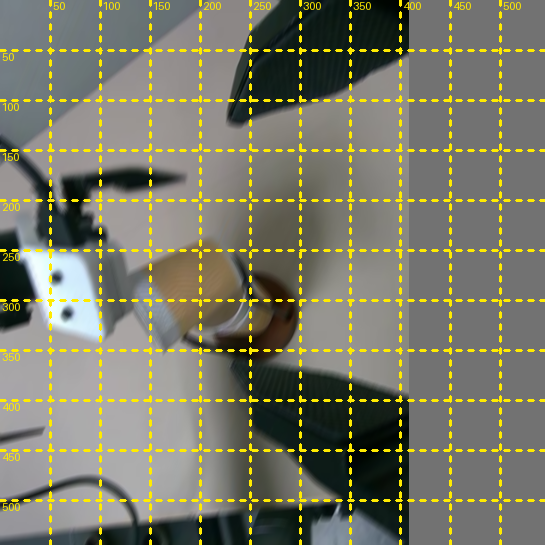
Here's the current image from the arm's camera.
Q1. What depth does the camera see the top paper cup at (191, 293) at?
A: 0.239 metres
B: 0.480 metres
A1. A

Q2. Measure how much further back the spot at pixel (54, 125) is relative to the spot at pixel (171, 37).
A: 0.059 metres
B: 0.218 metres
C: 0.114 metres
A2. C

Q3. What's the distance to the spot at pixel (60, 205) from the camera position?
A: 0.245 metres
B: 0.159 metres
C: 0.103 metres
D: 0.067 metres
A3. B

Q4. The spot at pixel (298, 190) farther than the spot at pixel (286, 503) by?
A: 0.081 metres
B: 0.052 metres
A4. A

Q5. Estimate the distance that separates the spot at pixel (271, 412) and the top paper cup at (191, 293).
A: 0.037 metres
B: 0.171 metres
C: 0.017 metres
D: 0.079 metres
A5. B

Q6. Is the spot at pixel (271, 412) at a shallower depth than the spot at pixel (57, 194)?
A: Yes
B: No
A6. A

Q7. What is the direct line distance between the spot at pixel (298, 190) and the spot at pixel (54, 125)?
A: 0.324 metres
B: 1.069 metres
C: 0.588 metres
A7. C

